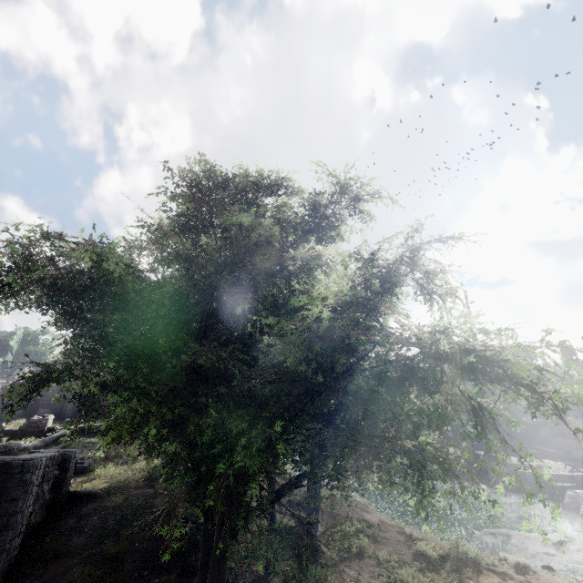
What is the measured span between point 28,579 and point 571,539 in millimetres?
31363

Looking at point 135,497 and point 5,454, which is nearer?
point 135,497

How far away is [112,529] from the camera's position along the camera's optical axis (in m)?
10.2

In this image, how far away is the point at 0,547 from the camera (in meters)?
7.74

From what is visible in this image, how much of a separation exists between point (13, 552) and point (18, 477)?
6.88 feet

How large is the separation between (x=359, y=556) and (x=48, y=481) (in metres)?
11.5

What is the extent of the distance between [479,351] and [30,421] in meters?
32.8

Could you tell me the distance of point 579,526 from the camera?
25.6 meters

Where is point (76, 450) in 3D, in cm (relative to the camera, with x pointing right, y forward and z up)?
(-972, 1321, -720)

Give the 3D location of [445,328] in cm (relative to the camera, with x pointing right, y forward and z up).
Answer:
(134, 254, -32)

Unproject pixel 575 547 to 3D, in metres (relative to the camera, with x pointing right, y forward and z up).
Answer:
(19.45, 19.98, -17.58)

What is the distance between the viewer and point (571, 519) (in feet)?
87.4

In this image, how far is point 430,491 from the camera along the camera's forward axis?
3055 millimetres

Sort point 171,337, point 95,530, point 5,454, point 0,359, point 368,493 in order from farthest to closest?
point 0,359, point 368,493, point 5,454, point 95,530, point 171,337

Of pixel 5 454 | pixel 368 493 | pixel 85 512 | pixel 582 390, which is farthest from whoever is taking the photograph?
pixel 368 493

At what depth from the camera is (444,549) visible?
9.80 metres

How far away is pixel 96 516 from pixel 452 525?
31988mm

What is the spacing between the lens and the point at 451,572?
9055mm

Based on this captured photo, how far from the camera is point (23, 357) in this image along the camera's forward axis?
58.1m

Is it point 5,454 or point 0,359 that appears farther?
point 0,359

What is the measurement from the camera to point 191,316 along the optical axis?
3.94m

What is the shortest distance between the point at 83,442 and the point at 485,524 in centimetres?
3739

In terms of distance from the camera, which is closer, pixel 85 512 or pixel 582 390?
pixel 582 390
